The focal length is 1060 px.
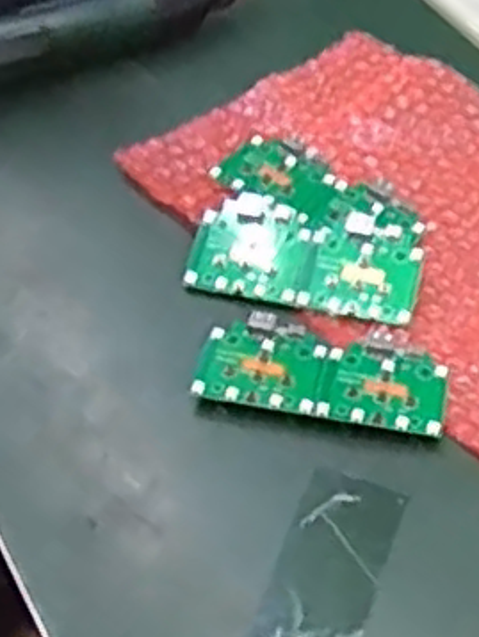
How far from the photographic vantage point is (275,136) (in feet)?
1.999

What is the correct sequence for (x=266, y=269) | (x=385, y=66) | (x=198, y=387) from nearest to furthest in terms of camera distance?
1. (x=198, y=387)
2. (x=266, y=269)
3. (x=385, y=66)

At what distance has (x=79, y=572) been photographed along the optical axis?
453mm

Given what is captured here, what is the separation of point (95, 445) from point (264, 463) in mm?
77

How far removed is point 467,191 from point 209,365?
0.616 feet

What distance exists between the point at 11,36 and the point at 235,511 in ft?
1.092

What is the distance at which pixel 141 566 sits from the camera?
44.9 centimetres

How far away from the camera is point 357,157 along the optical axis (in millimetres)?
600

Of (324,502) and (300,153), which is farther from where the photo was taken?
(300,153)

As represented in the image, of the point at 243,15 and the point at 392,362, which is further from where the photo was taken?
the point at 243,15

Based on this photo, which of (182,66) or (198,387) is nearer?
(198,387)

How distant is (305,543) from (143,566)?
0.228 feet

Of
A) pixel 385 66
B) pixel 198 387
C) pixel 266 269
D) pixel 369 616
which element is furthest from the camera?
pixel 385 66

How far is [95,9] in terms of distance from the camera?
66.0cm

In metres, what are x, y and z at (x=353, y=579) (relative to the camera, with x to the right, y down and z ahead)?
(0.048, 0.110, 0.440)

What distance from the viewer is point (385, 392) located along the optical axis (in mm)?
493

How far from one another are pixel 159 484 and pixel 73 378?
0.071 metres

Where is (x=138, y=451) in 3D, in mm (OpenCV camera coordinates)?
(-46, 61, 484)

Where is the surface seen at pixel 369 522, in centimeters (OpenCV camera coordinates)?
(5.7, 8.9, 45.8)

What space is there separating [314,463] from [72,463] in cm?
10.8

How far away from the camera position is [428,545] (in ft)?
1.470

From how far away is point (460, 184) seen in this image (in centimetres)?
59.1

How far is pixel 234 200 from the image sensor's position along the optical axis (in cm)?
56.5
